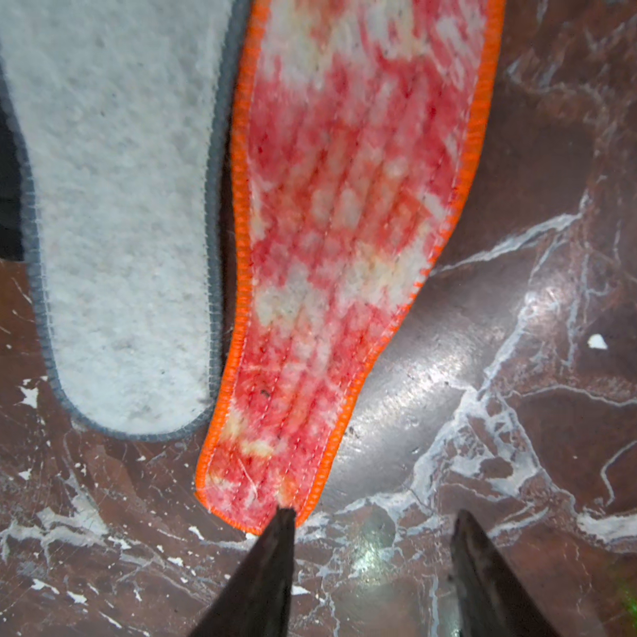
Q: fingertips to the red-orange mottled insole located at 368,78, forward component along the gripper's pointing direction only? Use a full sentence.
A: Looking down the gripper's axis, the fingertips are behind the red-orange mottled insole located at 368,78 by 5.5cm.
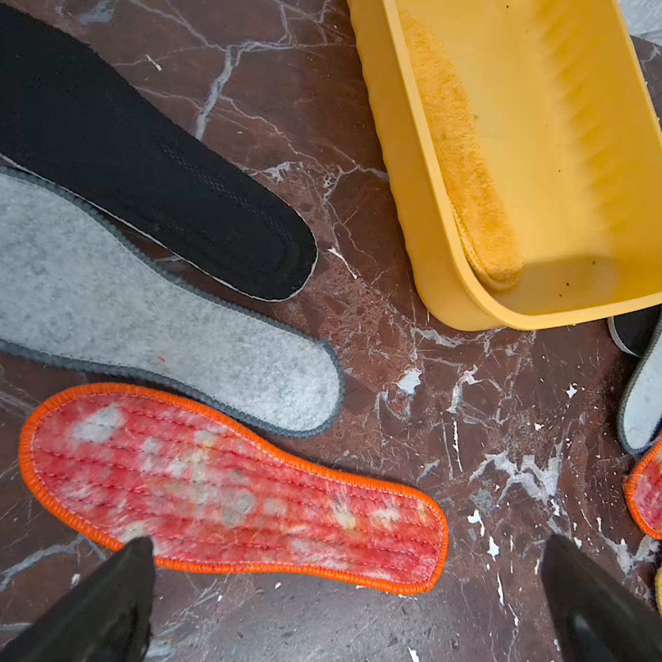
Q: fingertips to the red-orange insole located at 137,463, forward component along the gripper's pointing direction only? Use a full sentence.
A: Looking down the gripper's axis, the fingertips are behind the red-orange insole located at 137,463 by 8.5cm.
